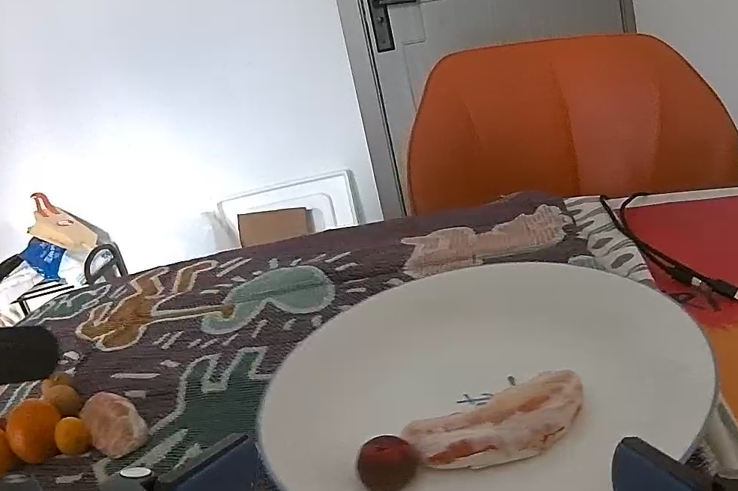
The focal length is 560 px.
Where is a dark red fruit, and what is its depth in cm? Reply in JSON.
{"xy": [387, 463], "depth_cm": 22.9}
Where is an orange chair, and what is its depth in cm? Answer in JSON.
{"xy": [573, 119], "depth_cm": 77.8}
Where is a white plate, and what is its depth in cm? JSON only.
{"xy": [640, 328], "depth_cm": 27.0}
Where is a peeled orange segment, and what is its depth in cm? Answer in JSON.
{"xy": [116, 426], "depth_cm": 30.0}
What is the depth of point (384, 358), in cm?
31.0
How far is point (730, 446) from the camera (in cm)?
21.7
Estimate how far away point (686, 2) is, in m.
1.149
